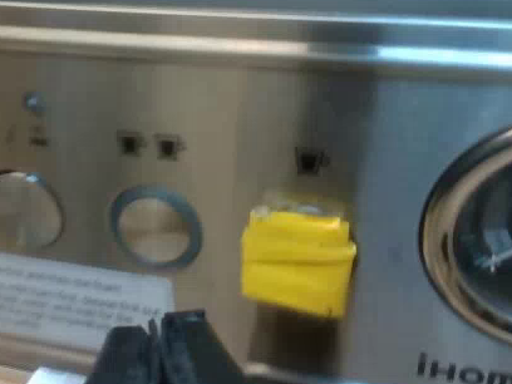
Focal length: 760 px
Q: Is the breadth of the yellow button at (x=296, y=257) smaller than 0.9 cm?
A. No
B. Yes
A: A
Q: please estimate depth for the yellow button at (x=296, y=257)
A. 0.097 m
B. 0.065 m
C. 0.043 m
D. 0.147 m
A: D
